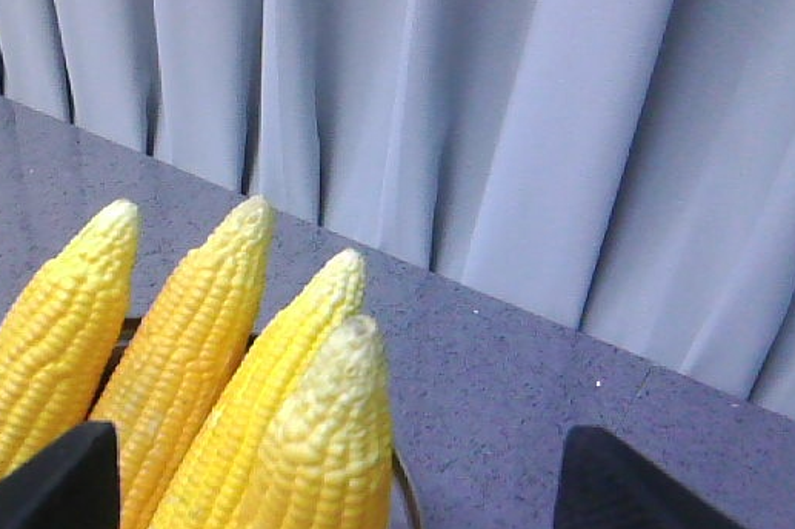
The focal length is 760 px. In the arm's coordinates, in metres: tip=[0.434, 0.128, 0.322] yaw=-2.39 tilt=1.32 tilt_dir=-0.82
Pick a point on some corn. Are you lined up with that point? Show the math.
Corn: pixel (29, 389)
Going straight down, the gripper lands: below the picture
Error right in the picture ≈ -0.114 m
Error up in the picture ≈ 0.133 m
Picture right, in the arm's axes = (cos(yaw), sin(yaw)) = (cos(-2.39), sin(-2.39)) = (-0.731, -0.683)
Picture up, in the arm's axes = (-sin(yaw), cos(yaw)) = (0.683, -0.731)
Move = error right × picture right + error up × picture up = -0.114 × (-0.731, -0.683) + 0.133 × (0.683, -0.731) = (0.174, -0.019) m
Target = tip + move = (0.434, 0.128) + (0.174, -0.019) = (0.608, 0.109) m
Distance to move = √(0.174² + (-0.019)²) = 0.175 m
Lined up (within 0.02 m)? 0.175 ≥ 0.02, so no
